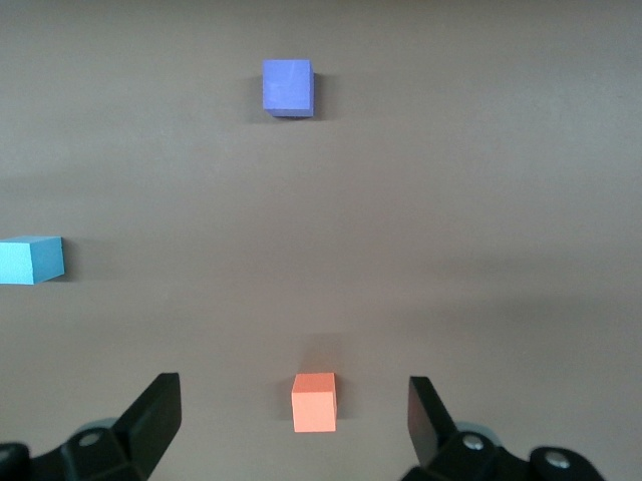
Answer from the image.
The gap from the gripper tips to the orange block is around 43.6 centimetres.
